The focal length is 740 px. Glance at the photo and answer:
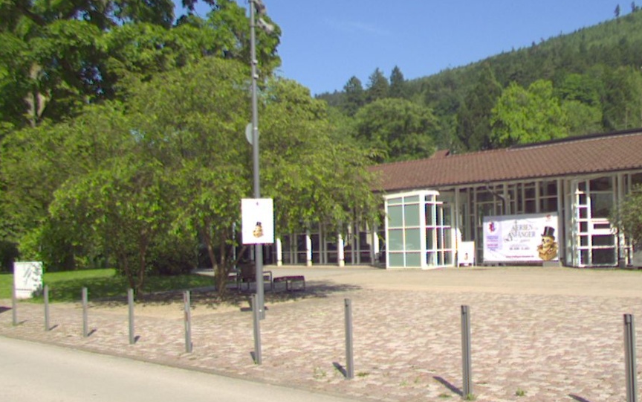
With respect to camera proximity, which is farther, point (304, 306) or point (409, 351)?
point (304, 306)

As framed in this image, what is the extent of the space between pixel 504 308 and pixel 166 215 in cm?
817

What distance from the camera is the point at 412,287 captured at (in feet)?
70.5

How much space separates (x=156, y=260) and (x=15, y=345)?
1197cm

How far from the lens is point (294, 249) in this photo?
18658mm

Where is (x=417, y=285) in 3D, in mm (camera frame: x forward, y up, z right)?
(22182, -2484, 2942)

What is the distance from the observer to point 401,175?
35.5 meters

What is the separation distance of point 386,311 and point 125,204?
24.0 feet

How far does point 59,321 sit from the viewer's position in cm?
1756

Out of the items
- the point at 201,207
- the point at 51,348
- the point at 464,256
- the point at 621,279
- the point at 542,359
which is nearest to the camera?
the point at 542,359

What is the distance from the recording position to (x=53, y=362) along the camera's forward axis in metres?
11.3

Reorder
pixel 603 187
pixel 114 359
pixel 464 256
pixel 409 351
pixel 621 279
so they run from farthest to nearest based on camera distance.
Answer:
1. pixel 464 256
2. pixel 603 187
3. pixel 621 279
4. pixel 114 359
5. pixel 409 351

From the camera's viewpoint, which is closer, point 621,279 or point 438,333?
point 438,333

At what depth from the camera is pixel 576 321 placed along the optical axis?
1188 cm

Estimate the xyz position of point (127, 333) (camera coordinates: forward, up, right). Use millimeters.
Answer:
(14317, -2444, -3619)

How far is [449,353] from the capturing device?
384 inches

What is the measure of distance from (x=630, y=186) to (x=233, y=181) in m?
15.4

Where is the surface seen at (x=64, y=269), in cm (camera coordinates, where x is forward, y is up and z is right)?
(3445, -302, -1146)

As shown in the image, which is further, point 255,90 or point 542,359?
point 255,90

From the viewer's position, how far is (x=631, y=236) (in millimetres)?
22480

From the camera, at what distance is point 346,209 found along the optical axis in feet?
60.4

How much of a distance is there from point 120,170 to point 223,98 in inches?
106

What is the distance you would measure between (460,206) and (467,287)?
10957mm
